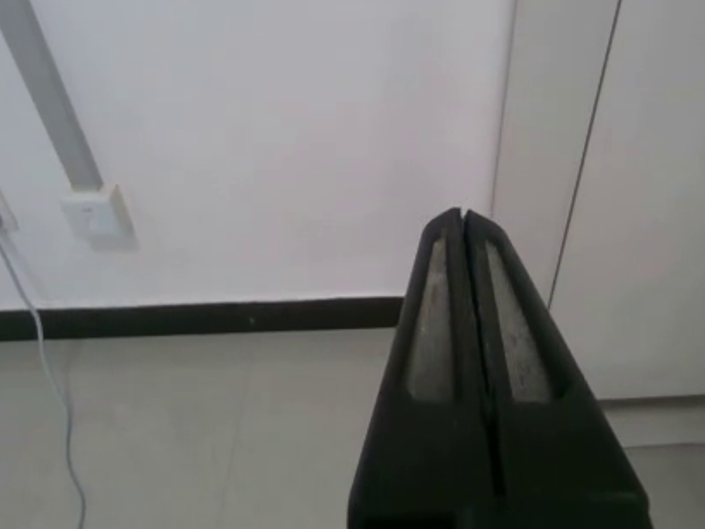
1. Which of the surface at (x=690, y=376) or the surface at (x=269, y=428) is the shorter distance from the camera?
the surface at (x=690, y=376)
2. In this picture, how far from the camera is the surface at (x=695, y=528)?
approximately 67.9 centimeters
3. Check whether the distance from the camera to the surface at (x=293, y=195) is below 50 centimeters. Answer yes or no.
no
4. Which is nearer in depth, the surface at (x=293, y=302) or the surface at (x=192, y=528)?
the surface at (x=192, y=528)
5. i need the depth for the surface at (x=35, y=130)
approximately 71.0 centimeters
6. So how far is the surface at (x=690, y=376) from the surface at (x=695, y=528)?
approximately 20.8 centimeters
